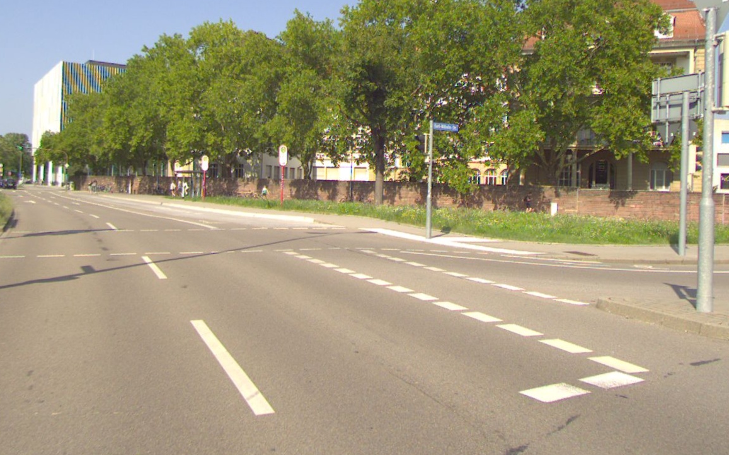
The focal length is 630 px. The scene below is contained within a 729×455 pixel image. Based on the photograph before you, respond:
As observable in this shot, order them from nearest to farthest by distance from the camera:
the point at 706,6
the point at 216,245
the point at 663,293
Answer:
the point at 706,6, the point at 663,293, the point at 216,245

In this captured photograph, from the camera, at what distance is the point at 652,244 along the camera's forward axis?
20.9 m

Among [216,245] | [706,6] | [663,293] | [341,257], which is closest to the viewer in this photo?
[706,6]

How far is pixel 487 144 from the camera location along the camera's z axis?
50343 millimetres

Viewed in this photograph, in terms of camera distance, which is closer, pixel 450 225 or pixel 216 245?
pixel 216 245

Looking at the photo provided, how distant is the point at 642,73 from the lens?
41599 mm

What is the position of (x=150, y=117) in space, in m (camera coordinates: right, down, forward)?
(-22.23, -10.93, 62.94)

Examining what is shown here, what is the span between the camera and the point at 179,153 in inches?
2463

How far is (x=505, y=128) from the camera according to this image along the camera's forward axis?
146 feet

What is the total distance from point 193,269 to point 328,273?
89.3 inches

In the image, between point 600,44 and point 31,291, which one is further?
point 600,44

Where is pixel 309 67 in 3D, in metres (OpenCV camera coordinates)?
(-4.85, -13.48, 53.45)

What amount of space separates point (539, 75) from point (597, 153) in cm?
1830

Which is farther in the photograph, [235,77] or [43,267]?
[235,77]

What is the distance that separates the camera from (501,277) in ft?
35.6

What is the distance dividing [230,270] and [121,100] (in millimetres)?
62920

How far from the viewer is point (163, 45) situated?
68.9m

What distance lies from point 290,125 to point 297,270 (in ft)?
141

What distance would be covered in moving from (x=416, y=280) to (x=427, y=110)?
1800 inches

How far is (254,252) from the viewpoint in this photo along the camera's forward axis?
43.1 feet

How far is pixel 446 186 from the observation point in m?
51.4

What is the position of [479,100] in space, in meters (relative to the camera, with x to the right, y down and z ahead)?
(9.69, -10.48, 53.50)

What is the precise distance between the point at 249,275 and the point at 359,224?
12.3 metres
